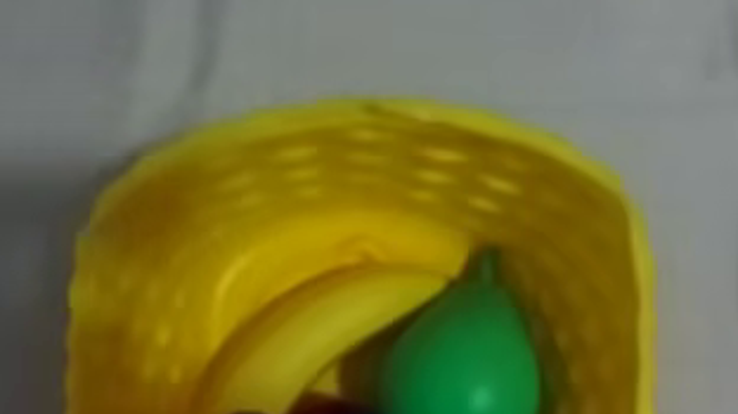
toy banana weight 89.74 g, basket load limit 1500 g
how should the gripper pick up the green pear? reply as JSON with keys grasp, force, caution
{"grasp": "close around the rounded body from above", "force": "light to moderate", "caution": "smooth surface may slip, avoid hitting the basket wall"}

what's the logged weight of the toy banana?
89.74 g

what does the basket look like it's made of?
yellow plastic

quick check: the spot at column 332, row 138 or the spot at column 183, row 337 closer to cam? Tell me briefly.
The closer one is the spot at column 332, row 138.

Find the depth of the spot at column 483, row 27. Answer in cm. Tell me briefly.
Roughly 40.4 cm from the viewpoint.

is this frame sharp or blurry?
blurry, low detail

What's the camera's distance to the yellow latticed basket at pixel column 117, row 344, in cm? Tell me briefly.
It's roughly 30.2 cm from the lens.

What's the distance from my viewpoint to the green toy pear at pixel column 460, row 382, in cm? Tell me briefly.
The depth is 33.1 cm.

